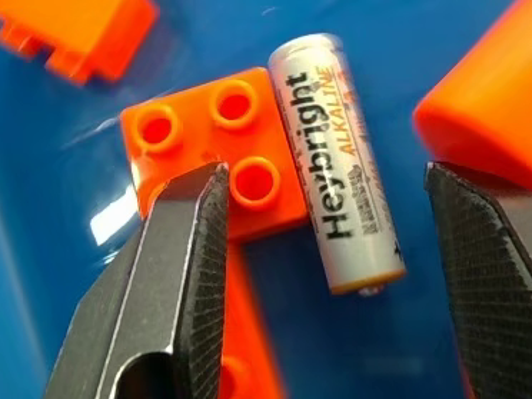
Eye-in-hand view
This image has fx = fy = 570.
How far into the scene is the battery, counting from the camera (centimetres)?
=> 10.7 centimetres
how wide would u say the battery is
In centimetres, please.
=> 1.5 centimetres
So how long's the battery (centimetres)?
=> 5.2 centimetres
